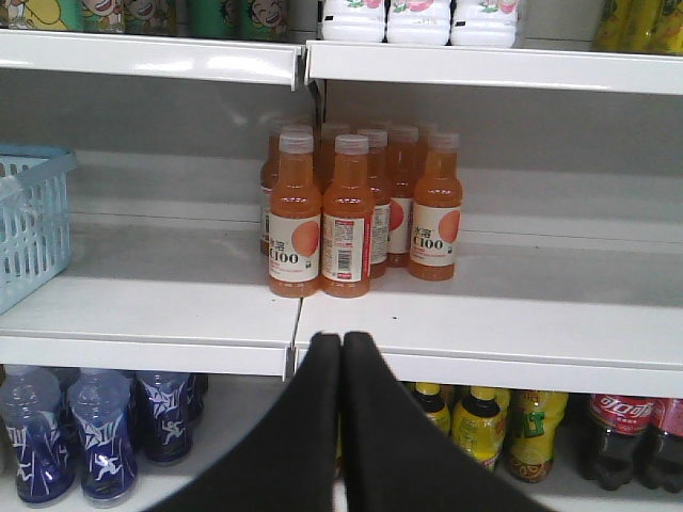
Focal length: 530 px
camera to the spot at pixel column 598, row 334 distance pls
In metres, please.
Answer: 0.600 m, roughly.
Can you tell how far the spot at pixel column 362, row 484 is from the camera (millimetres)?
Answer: Roughly 71 mm from the viewpoint.
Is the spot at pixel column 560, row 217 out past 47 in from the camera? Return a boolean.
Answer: false
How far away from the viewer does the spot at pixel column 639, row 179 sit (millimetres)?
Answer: It's 819 mm away.
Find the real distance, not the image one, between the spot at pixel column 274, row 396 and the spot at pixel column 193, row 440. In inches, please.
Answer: Around 6.3 in, point to point.
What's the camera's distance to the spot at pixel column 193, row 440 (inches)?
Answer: Approximately 32.6 in.
